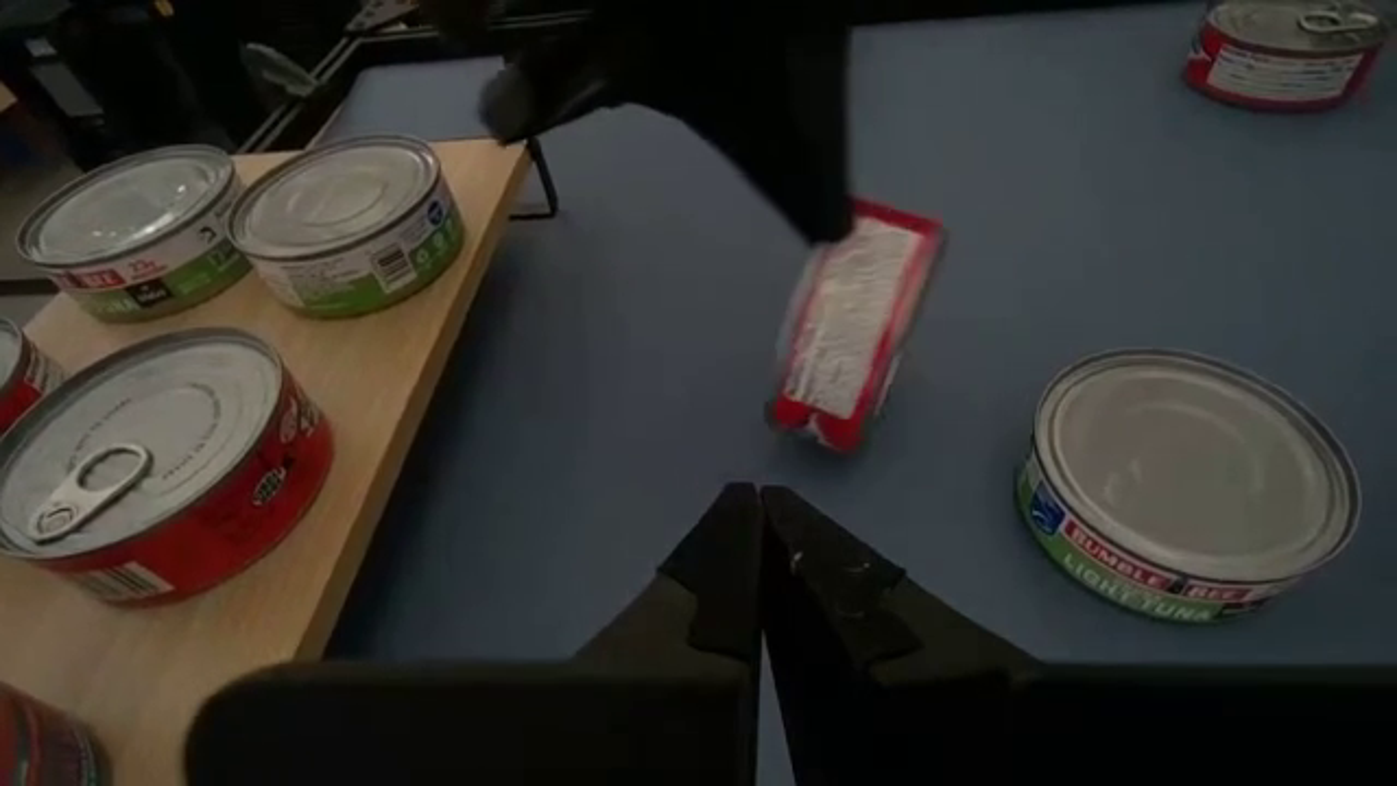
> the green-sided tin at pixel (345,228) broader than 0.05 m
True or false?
True
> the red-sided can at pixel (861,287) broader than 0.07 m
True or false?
False
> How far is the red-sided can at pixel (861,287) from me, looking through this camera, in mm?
About 216 mm
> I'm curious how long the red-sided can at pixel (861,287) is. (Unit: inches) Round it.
About 3 in
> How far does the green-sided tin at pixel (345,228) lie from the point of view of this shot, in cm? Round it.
About 27 cm
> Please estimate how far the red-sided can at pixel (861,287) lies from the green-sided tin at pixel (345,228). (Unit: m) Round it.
About 0.19 m
